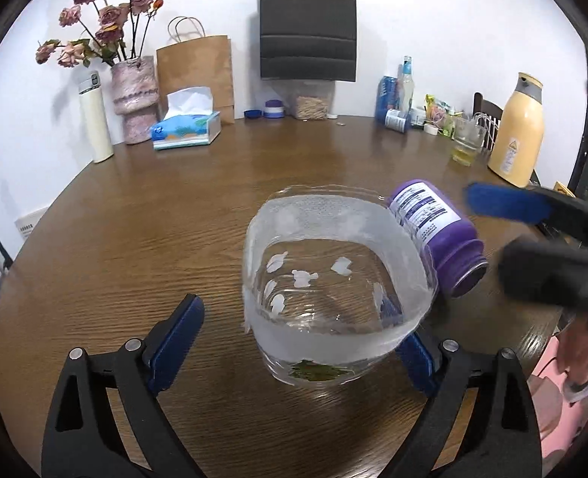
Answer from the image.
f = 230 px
[request] depth of the purple bottle at pixel (440, 233)
[A] 198 mm
[B] 140 mm
[reply] [B] 140 mm
[request] From the camera, how far is the brown table at pixel (160, 226)?
[A] 430 mm
[B] 228 mm
[C] 812 mm
[reply] [B] 228 mm
[request] Let me know the depth of the paper bag at pixel (196, 71).
[A] 921 mm
[B] 457 mm
[C] 1857 mm
[reply] [B] 457 mm
[request] Is the tissue box at pixel (187, 130) less than 240 mm out from the lens?
[A] No
[B] Yes
[reply] [A] No
[request] Distance, the brown table at pixel (160, 226) to pixel (192, 136)?
[A] 269 mm
[B] 58 mm
[C] 125 mm
[reply] [A] 269 mm
[request] At what distance from the camera does pixel (192, 136) appear?
[A] 405 mm
[B] 632 mm
[reply] [A] 405 mm
